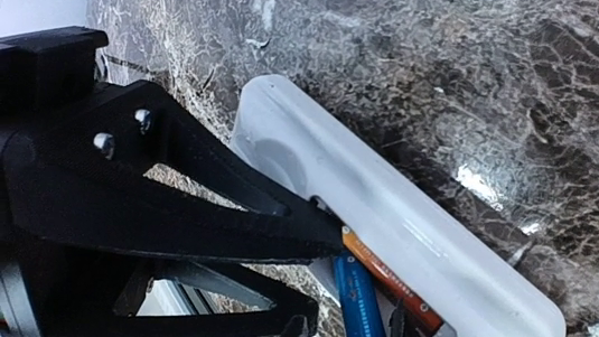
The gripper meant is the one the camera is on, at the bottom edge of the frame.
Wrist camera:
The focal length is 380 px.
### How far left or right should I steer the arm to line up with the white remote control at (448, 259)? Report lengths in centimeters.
Best guess: 2.3 centimeters right.

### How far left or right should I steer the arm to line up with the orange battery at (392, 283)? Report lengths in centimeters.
Best guess: 1.1 centimeters right.

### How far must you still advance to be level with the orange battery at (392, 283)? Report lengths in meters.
The orange battery at (392, 283) is 0.007 meters ahead.

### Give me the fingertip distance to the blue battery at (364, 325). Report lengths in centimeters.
The gap is 0.7 centimeters.

